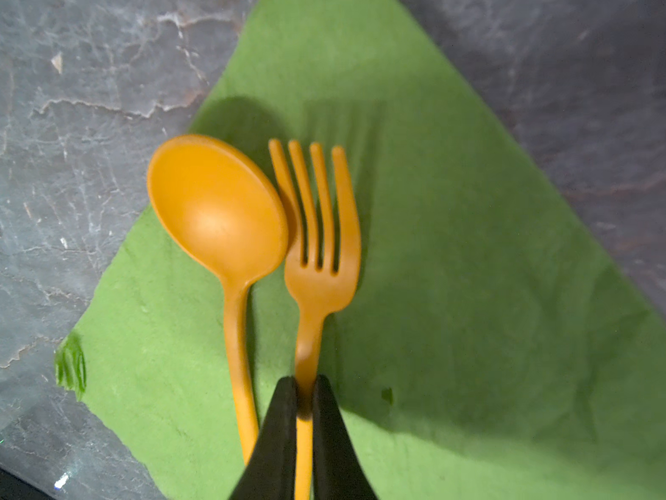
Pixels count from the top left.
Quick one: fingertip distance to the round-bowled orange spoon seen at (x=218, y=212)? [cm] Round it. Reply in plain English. The round-bowled orange spoon seen at (x=218, y=212) lies roughly 6 centimeters from the fingertips.
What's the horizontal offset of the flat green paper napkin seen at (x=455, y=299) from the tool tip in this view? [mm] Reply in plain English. Taken left-right from the claw, the flat green paper napkin seen at (x=455, y=299) is located 41 millimeters right.
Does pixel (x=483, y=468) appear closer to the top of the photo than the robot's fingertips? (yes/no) No.
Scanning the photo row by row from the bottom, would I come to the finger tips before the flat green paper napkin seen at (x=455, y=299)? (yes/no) Yes.
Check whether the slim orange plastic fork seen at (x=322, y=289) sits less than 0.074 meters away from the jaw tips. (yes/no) yes
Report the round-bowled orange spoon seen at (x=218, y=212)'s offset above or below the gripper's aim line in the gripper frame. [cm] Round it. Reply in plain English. The up/down offset of the round-bowled orange spoon seen at (x=218, y=212) from the tool axis, in the tool frame, is 6 centimeters up.
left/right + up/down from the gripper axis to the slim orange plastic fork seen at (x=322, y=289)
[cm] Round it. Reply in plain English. The alignment correction needed for the slim orange plastic fork seen at (x=322, y=289) in the gripper's frame is 1 centimeter right and 4 centimeters up.
